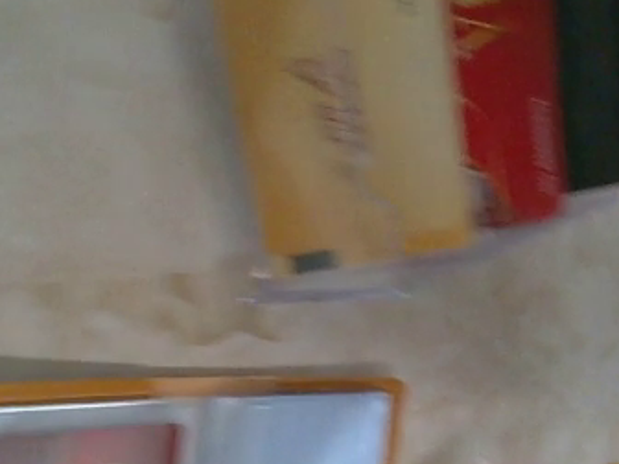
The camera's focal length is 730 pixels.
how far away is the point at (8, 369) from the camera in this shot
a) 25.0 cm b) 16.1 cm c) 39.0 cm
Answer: b
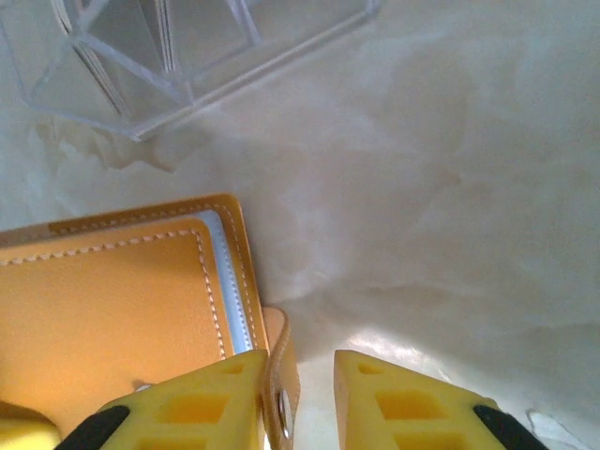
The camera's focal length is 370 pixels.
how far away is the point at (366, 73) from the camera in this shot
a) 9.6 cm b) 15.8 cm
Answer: a
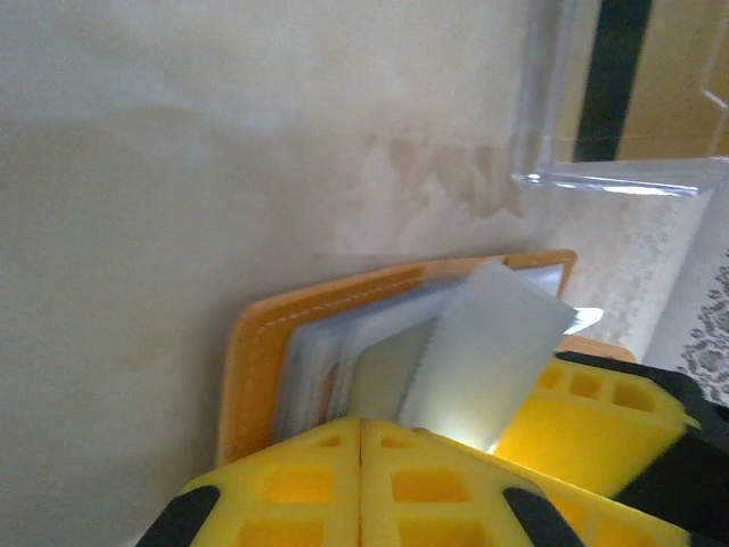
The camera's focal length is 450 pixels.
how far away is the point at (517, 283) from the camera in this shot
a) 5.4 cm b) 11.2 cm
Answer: b
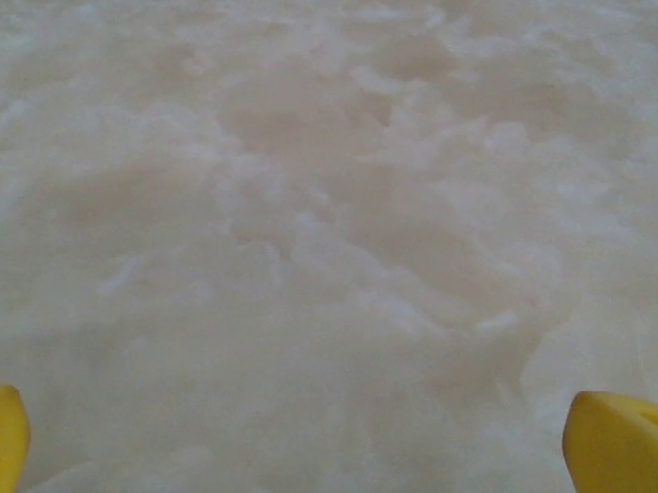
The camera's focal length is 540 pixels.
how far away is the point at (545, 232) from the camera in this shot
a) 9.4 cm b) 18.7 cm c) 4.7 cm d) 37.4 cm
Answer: b
